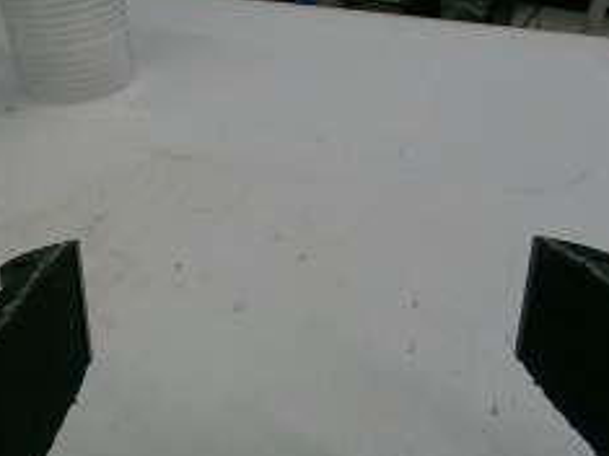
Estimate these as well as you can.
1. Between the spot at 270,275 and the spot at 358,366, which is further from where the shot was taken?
spot at 270,275
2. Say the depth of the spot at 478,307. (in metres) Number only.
0.182
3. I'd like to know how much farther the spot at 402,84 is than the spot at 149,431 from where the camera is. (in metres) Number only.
0.181
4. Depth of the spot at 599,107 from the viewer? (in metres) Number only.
0.295
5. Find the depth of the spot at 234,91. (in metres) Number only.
0.324
